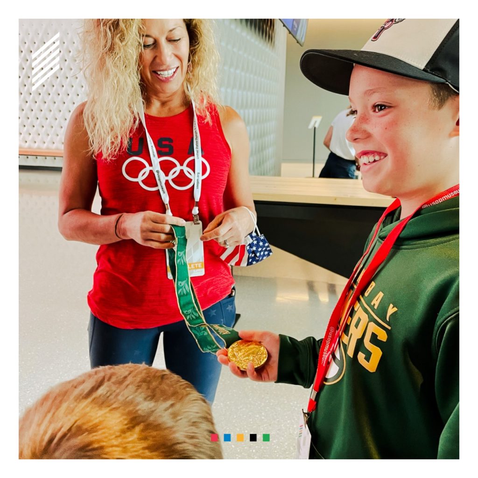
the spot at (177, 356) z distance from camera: 145 centimeters
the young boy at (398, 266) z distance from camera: 117 centimeters
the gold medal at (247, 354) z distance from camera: 134 centimeters
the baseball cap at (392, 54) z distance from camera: 116 centimeters
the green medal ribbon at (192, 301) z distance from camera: 143 centimeters
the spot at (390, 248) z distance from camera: 117 centimeters
